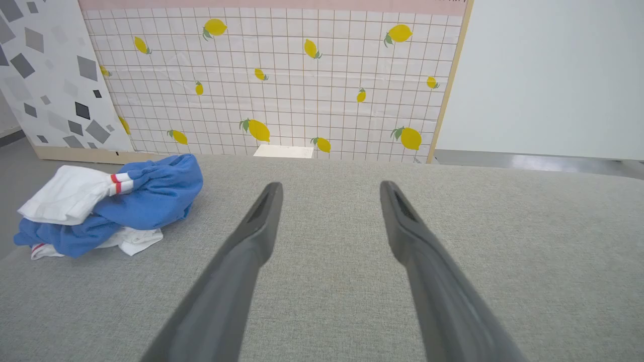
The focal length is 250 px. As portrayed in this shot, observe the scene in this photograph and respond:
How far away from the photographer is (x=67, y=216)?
8.80 inches

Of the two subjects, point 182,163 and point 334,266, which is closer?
point 334,266

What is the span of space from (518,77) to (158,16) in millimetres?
1311

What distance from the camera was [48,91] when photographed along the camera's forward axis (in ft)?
3.04

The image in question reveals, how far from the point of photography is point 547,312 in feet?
0.68

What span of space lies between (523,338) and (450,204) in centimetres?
17.2

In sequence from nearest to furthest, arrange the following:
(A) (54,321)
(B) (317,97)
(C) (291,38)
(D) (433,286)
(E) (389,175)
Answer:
(D) (433,286) → (A) (54,321) → (E) (389,175) → (C) (291,38) → (B) (317,97)

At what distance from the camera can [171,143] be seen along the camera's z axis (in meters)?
1.03

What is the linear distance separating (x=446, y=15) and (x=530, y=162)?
83.6 cm

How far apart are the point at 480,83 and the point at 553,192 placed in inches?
29.10

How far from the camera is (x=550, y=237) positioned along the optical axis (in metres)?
0.28

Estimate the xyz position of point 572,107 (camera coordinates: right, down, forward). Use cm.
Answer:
(104.5, -26.4, 96.8)

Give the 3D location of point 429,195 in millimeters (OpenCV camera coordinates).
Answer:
(159, 35, 355)

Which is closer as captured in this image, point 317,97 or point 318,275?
point 318,275

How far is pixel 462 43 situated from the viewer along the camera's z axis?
0.76 m

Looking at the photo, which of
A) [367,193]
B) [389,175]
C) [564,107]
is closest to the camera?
[367,193]

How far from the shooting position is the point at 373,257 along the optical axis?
259 mm

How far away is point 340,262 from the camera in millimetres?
255

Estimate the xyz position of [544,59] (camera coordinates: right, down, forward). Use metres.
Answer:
(0.846, -0.422, 0.888)

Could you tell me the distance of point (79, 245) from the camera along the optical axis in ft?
0.77

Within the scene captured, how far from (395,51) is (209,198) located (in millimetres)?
724

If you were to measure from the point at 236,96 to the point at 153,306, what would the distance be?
0.80 metres

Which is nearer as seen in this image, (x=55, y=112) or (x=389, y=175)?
(x=389, y=175)
